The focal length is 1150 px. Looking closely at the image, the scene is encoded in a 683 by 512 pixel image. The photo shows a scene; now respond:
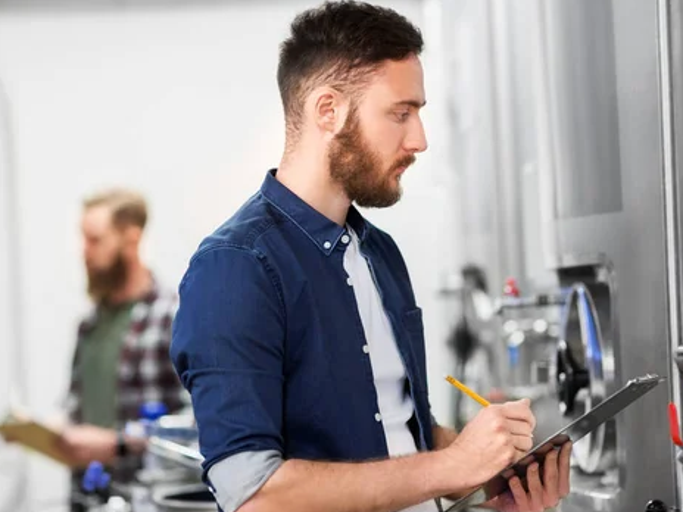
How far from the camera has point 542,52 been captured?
6.58 ft

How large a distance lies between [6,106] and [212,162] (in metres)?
0.89

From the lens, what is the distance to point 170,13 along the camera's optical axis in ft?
16.7

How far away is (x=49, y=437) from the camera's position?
9.98 ft

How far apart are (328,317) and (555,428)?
1.01 m

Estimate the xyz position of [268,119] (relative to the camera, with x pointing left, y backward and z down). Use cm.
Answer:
(32, -507, -60)

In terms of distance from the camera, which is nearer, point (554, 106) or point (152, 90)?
point (554, 106)

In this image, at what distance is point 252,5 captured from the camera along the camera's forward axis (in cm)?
510

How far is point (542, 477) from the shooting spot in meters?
1.42

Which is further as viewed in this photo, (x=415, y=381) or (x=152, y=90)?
(x=152, y=90)

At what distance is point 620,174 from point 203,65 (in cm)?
361

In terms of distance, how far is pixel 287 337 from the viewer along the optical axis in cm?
129

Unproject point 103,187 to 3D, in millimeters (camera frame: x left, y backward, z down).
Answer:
(1029, -5004, -296)

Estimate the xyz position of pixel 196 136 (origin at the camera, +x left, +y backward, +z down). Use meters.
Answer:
(0.63, -5.03, -0.52)

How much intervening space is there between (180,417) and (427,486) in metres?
1.66

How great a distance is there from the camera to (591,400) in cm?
182

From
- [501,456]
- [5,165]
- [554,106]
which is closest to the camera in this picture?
[501,456]

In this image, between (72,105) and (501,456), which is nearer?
(501,456)

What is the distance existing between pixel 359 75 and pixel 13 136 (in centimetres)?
397

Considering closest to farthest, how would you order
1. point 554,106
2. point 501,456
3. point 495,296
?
point 501,456 → point 554,106 → point 495,296

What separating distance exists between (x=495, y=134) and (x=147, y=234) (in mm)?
2619

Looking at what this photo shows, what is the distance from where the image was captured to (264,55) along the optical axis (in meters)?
5.11

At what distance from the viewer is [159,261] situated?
495cm
